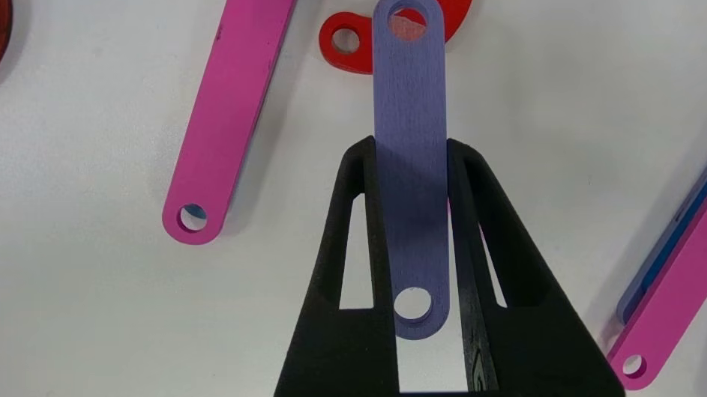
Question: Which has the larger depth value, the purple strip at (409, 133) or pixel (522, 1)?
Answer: Pixel (522, 1) lies farther out.

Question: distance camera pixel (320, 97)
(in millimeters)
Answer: Estimated at 168 mm.

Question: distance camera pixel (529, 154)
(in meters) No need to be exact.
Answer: Maybe 0.17 m.

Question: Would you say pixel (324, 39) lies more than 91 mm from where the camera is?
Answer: Yes.

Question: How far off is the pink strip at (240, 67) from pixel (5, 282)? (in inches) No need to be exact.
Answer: I'd say 4 in.

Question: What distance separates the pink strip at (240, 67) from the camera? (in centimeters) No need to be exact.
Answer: Roughly 15 cm from the viewpoint.

